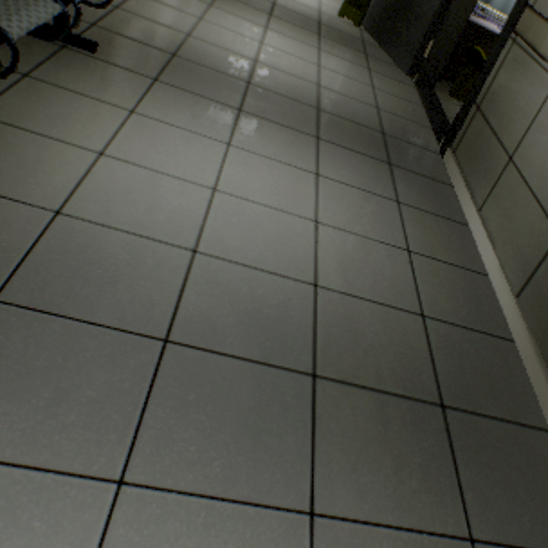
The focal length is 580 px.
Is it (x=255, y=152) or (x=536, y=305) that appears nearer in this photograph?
(x=536, y=305)

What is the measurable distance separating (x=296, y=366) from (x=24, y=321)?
84cm

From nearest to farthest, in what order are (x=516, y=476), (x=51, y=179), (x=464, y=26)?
(x=516, y=476) → (x=51, y=179) → (x=464, y=26)

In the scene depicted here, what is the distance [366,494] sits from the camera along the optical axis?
1714 mm

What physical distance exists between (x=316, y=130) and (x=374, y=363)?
1.99 m

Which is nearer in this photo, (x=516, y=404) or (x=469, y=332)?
(x=516, y=404)

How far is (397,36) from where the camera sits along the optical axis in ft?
18.6

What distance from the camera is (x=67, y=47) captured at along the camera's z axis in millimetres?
3424

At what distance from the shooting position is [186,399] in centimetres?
181

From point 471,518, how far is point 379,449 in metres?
0.35

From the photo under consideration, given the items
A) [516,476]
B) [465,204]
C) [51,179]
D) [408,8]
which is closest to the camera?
[516,476]

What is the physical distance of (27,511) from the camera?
146cm

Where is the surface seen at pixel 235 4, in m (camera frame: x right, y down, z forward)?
(-0.33, -2.52, 5.36)

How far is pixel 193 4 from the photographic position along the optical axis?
16.1ft

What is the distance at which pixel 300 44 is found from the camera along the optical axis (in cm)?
510

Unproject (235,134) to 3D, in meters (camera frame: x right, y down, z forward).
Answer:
(-0.19, -0.79, 3.27)

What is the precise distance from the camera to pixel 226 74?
12.8 ft

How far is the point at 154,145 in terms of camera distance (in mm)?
2892

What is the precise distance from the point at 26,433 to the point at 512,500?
1.45m

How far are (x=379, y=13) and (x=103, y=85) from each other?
13.1 feet

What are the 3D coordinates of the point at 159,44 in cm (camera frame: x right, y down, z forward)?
(-72, -154, 394)

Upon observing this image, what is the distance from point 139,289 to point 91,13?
2.65 meters
